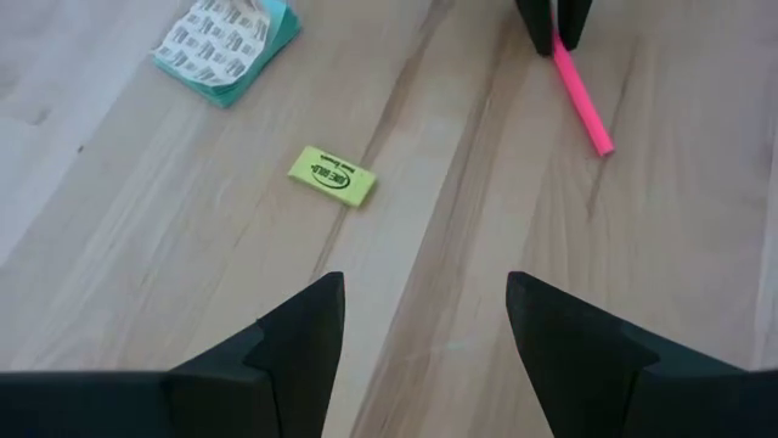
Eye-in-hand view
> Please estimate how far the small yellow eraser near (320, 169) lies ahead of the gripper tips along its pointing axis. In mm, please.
114 millimetres ahead.
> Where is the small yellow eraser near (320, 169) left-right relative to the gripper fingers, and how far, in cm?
4.9 centimetres to the left, roughly.
